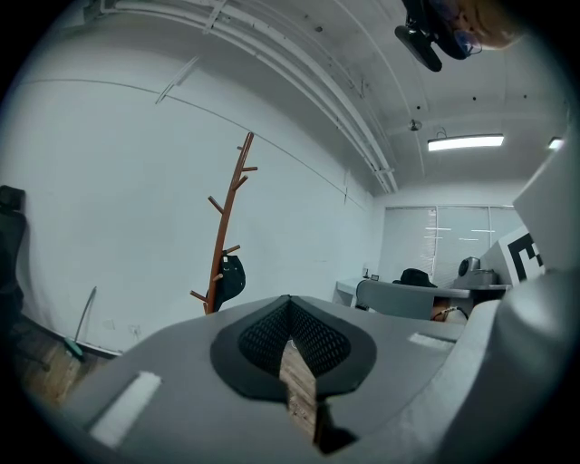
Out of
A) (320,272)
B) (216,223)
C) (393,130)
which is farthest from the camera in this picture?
(393,130)

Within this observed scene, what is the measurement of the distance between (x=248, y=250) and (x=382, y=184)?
2826 millimetres

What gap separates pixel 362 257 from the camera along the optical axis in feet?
8.553

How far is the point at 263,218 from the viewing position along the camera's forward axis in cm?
112.5

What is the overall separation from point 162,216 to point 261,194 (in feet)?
2.406

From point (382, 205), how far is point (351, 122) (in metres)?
2.144

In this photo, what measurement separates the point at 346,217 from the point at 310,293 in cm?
125.1

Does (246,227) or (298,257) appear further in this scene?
(298,257)

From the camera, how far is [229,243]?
0.952 meters

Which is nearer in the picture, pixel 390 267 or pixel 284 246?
pixel 284 246

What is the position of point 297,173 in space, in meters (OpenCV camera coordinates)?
(0.076, -0.595, 1.359)

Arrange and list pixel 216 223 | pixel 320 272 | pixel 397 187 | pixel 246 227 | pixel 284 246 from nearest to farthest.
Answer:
pixel 216 223 → pixel 246 227 → pixel 284 246 → pixel 320 272 → pixel 397 187

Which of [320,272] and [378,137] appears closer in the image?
[320,272]

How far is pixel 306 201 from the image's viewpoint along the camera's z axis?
145.5 centimetres

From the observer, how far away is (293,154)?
1310 millimetres

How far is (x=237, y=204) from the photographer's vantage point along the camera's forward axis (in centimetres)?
98.0

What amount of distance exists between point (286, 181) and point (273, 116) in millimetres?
697

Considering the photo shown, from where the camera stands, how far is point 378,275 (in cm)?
258.0

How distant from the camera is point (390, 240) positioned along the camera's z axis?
100.76 inches

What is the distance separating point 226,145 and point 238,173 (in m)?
0.601

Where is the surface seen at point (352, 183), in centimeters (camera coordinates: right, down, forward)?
(109.0, -82.4, 219.6)

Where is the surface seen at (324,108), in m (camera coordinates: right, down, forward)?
(0.358, -1.273, 1.118)

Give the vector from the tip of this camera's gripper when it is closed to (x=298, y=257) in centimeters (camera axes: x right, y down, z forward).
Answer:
(7.8, 23.1, 129.9)

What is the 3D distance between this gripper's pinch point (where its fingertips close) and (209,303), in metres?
0.552

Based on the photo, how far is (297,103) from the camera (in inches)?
52.11

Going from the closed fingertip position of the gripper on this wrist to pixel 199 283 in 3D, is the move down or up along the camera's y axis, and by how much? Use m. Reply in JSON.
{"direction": "down", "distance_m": 0.309}

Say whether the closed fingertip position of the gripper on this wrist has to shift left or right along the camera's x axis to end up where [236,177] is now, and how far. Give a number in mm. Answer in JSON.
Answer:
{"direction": "left", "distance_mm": 232}
